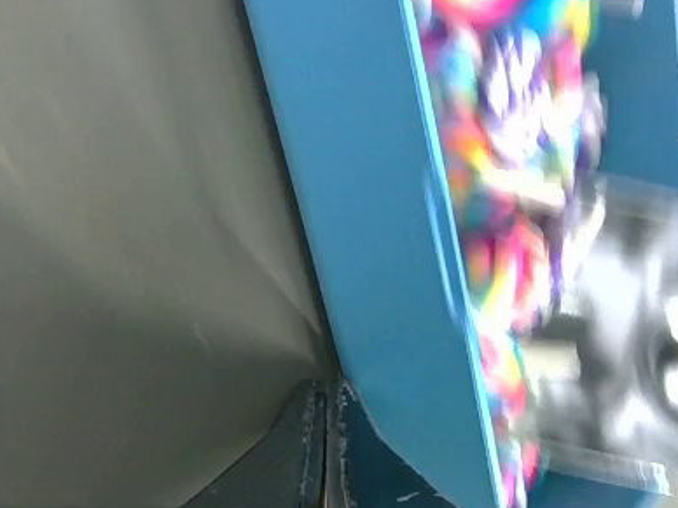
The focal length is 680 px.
What is the Euclidean distance between pixel column 268, row 309 and pixel column 266, row 477, in m?
0.057 meters
Which is closer to where the photo was taken from, pixel column 268, row 297 or pixel column 266, row 477?
pixel column 266, row 477
Camera-to-pixel column 380, row 4 range, in m?
0.106 meters
How distant is pixel column 380, row 4 from pixel column 191, row 79, in m?
0.041 meters
Need to know the nearer one: pixel column 268, row 309 or pixel column 643, row 133.
pixel column 268, row 309
So is pixel column 191, row 79 further from the camera than 0.06 meters, would you say? (yes/no)
yes
How far off is pixel column 495, row 206 from whoever took this picture, in m?
0.146 meters
